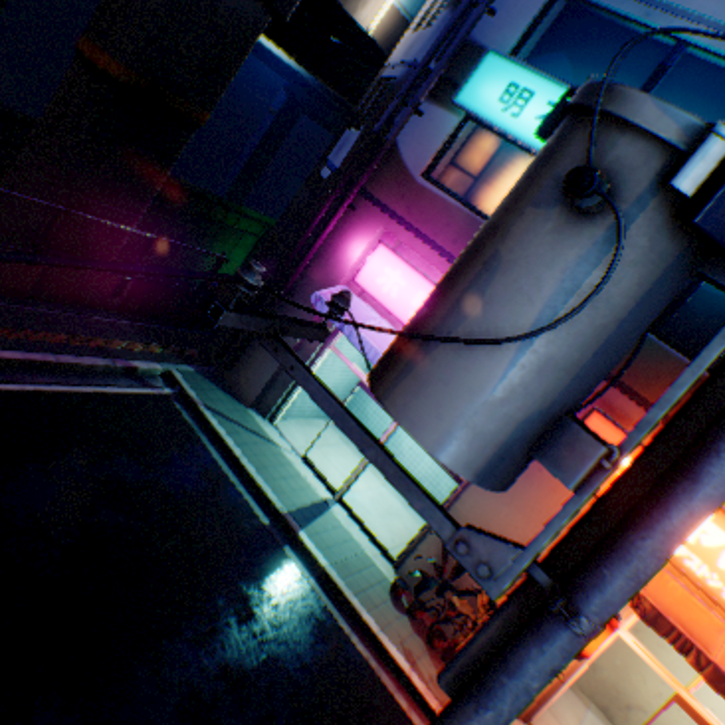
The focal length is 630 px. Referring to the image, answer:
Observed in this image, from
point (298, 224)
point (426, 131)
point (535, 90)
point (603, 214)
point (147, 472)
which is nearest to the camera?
point (603, 214)

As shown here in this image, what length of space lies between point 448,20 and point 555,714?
14.0m

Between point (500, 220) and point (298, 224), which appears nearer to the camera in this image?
point (500, 220)

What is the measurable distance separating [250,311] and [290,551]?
32.0 feet

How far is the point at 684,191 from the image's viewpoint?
2.29 m

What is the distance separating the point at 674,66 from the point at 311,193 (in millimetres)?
9213

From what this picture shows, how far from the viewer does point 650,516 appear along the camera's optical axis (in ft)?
8.58

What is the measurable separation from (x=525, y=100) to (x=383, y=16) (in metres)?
7.33

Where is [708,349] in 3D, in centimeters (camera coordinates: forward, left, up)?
(258, -130, 7)

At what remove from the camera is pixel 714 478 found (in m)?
2.52

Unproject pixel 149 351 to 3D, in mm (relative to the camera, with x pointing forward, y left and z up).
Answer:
(14332, 4956, 287)

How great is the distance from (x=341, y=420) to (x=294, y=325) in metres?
0.66

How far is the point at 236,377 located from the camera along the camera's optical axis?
612 inches

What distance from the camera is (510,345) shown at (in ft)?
8.47

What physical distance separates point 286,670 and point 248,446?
4.97 metres

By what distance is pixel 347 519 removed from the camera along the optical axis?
14.2m

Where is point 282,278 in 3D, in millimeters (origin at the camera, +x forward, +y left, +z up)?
(15085, 1977, 2082)

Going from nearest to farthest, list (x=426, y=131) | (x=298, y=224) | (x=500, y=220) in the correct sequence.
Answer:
(x=500, y=220) < (x=426, y=131) < (x=298, y=224)

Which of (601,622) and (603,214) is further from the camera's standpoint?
(601,622)

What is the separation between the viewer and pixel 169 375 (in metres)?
14.3

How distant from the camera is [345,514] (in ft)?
47.2

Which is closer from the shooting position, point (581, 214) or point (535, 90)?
point (581, 214)

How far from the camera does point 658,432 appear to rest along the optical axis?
280 centimetres
